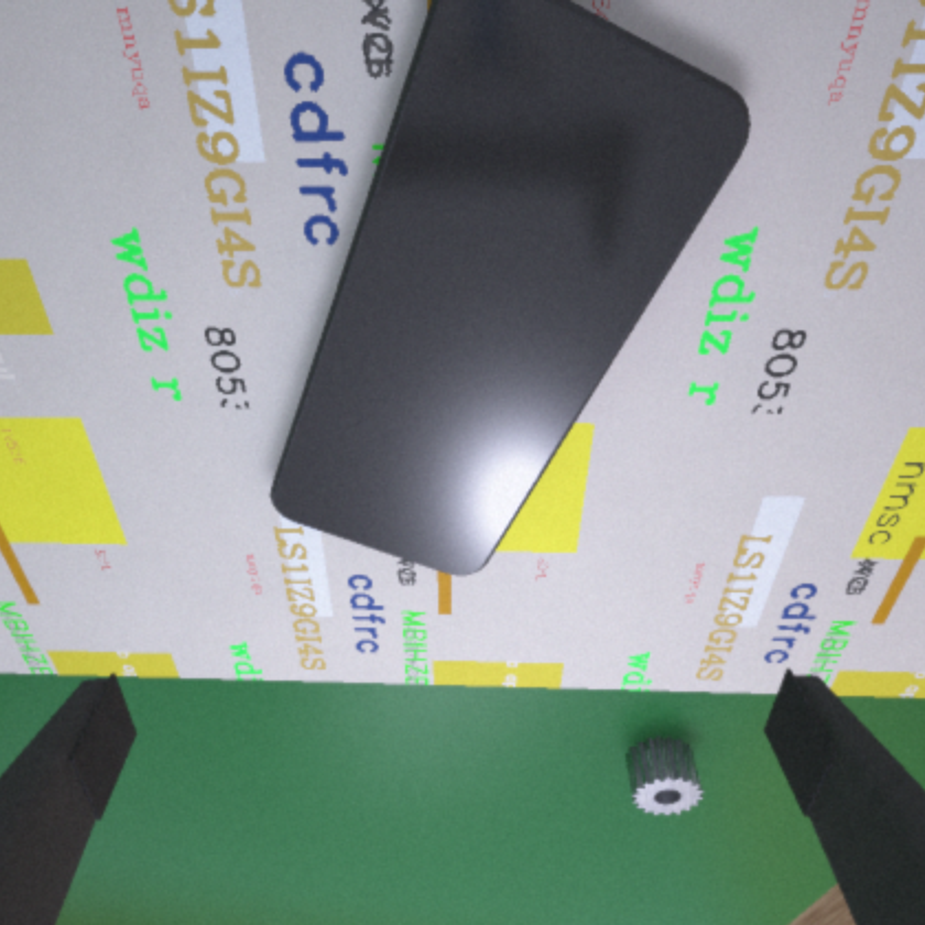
Out of the gear and the phone, which is closer to the end effector? phone
Given the gripper's current pointing direction, how far ahead of the fingertips is the surface at 146,730, in millimeters? Number only. 141
If the gripper were to line up with the surface at 146,730, would it shift left or right? left
